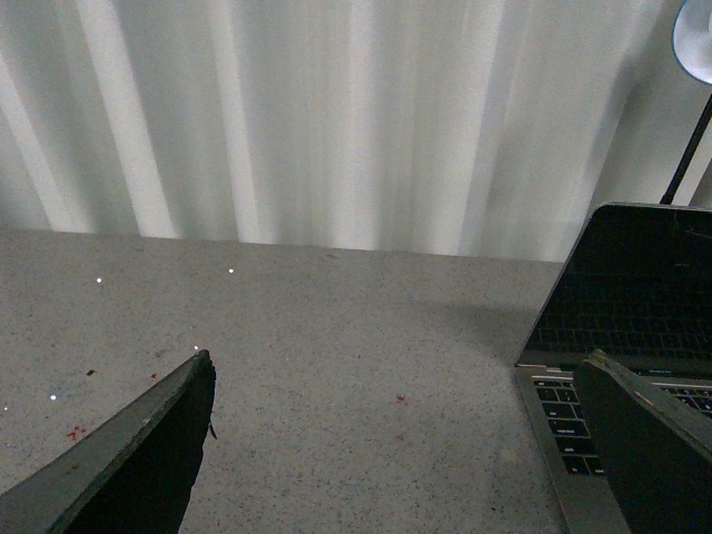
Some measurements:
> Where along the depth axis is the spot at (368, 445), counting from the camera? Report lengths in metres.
0.372
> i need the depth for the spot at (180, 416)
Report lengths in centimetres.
8.1
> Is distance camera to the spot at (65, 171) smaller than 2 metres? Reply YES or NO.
YES
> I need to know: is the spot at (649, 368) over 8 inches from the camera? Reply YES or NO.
YES
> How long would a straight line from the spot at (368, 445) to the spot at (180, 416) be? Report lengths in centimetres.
31.7
